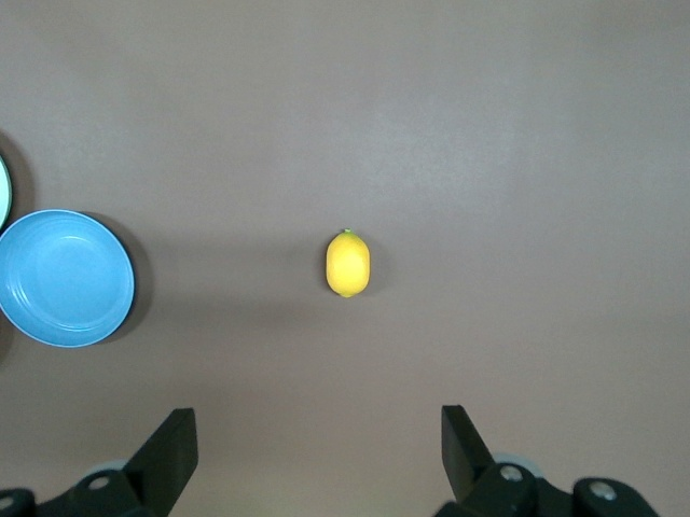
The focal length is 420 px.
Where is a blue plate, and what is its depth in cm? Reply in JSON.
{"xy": [66, 271], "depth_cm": 59.4}
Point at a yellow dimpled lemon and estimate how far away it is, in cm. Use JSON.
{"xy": [348, 252], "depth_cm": 54.9}
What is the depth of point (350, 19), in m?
0.553
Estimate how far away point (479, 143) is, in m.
0.580
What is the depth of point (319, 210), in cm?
59.4
